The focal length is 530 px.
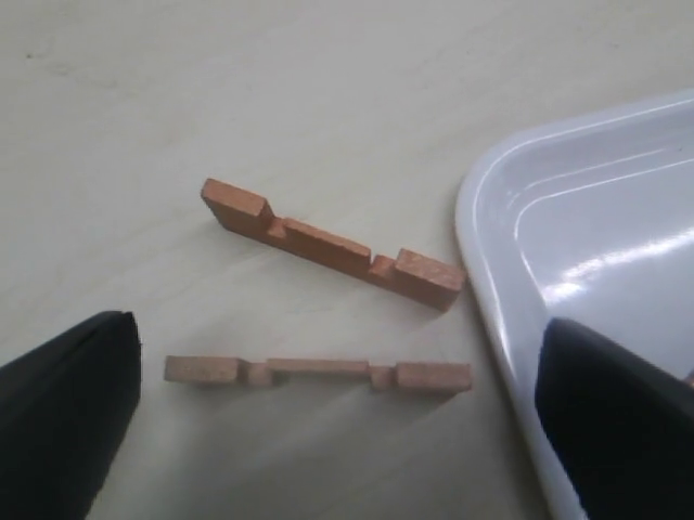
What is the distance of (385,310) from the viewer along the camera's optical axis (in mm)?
156

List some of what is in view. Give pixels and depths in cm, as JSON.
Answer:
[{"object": "tray", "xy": [488, 272], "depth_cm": 15.0}]

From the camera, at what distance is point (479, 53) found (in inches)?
7.30

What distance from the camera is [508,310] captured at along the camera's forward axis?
147 millimetres

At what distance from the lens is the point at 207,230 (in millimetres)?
169

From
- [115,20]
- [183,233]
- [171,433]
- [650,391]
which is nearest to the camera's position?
[650,391]

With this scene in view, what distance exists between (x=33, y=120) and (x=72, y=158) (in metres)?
0.023

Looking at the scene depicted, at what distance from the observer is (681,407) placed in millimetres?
80

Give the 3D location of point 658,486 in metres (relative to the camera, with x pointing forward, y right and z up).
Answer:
(0.080, 0.046, -0.037)

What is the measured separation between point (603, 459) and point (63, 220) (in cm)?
16.3

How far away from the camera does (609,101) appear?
0.175 metres

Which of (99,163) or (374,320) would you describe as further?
(99,163)

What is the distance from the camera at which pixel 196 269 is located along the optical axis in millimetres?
164

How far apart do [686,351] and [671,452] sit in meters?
0.083

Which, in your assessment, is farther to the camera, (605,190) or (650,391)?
(605,190)

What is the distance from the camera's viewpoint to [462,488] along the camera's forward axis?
0.454ft

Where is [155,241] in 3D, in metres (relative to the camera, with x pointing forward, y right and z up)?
(0.168, -0.060, -0.002)
